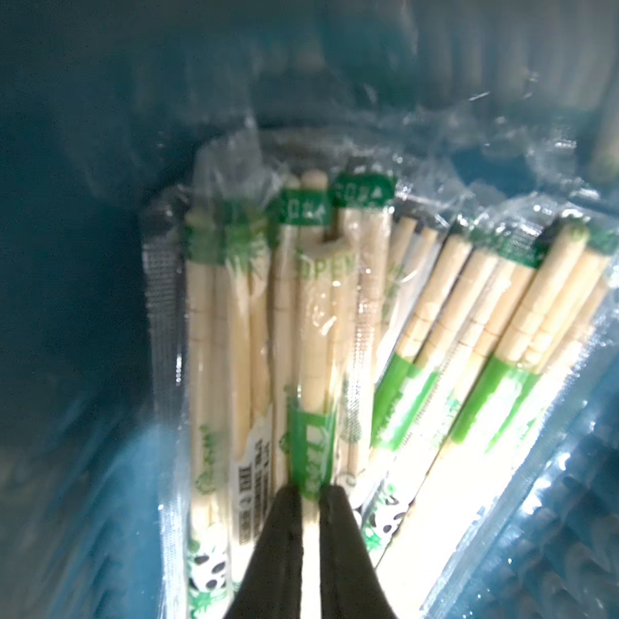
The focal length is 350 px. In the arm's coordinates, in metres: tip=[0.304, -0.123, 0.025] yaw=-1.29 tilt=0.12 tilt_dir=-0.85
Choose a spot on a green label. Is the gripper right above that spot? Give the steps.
Green label: at (359, 190)
Where the gripper would land: (308, 485)
Offset right in the image ≈ 0.008 m
Offset up in the image ≈ 0.078 m
Image right, in the arm's axes = (cos(yaw), sin(yaw)) = (cos(-1.29), sin(-1.29)) = (0.277, -0.961)
Image up, in the arm's axes = (-sin(yaw), cos(yaw)) = (0.961, 0.277)
Move = offset right × image right + offset up × image up = 0.008 × (0.277, -0.961) + 0.078 × (0.961, 0.277) = (0.077, 0.014) m
Goal = tip + move = (0.304, -0.123) + (0.077, 0.014) = (0.381, -0.109) m
Distance to move = √(0.077² + 0.014²) = 0.078 m
Lined up (within 0.02 m)? 0.078 ≥ 0.02, so no
